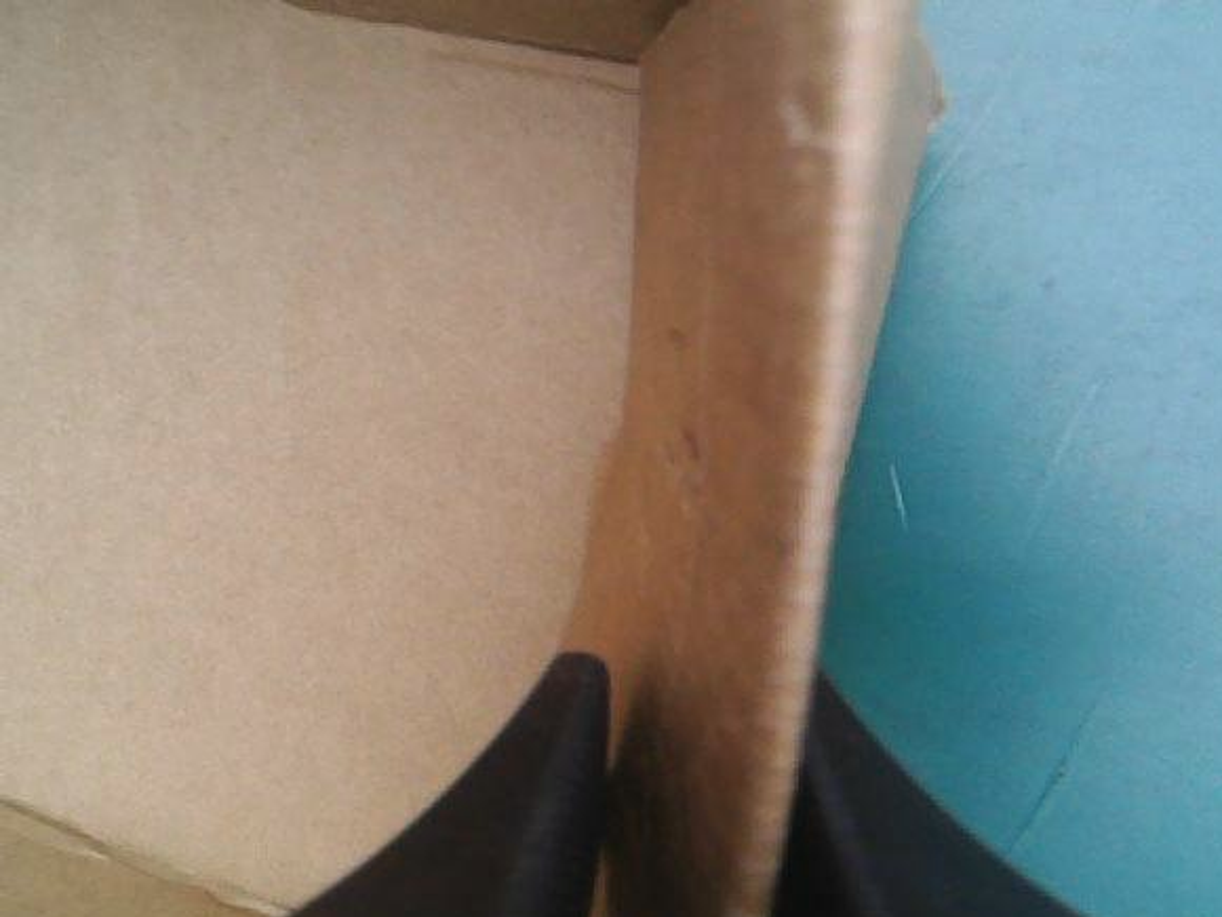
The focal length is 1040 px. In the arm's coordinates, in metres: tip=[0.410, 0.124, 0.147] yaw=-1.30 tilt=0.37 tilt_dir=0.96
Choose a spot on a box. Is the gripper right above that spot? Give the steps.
Box: at (274, 422)
Where the gripper would land: (765, 610)
Offset right in the picture ≈ -0.092 m
Offset up in the picture ≈ 0.031 m
Picture right, in the arm's axes = (cos(yaw), sin(yaw)) = (cos(-1.30), sin(-1.30)) = (0.267, -0.964)
Picture up, in the arm's axes = (-sin(yaw), cos(yaw)) = (0.964, 0.267)
Move = offset right × picture right + offset up × picture up = -0.092 × (0.267, -0.964) + 0.031 × (0.964, 0.267) = (0.005, 0.097) m
Goal = tip + move = (0.410, 0.124) + (0.005, 0.097) = (0.415, 0.221) m
Distance to move = √(0.005² + 0.097²) = 0.097 m
Lined up (within 0.02 m)? 0.097 ≥ 0.02, so no
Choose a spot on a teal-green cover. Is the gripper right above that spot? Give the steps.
Teal-green cover: at (1096, 422)
Where the gripper would land: (765, 610)
Offset right in the picture ≈ 0.054 m
Offset up in the picture ≈ 0.035 m
Picture right, in the arm's axes = (cos(yaw), sin(yaw)) = (cos(-1.30), sin(-1.30)) = (0.267, -0.964)
Picture up, in the arm's axes = (-sin(yaw), cos(yaw)) = (0.964, 0.267)
Move = offset right × picture right + offset up × picture up = 0.054 × (0.267, -0.964) + 0.035 × (0.964, 0.267) = (0.048, -0.043) m
Goal = tip + move = (0.410, 0.124) + (0.048, -0.043) = (0.458, 0.081) m
Distance to move = √(0.048² + (-0.043)²) = 0.064 m
Lined up (within 0.02 m)? 0.064 ≥ 0.02, so no
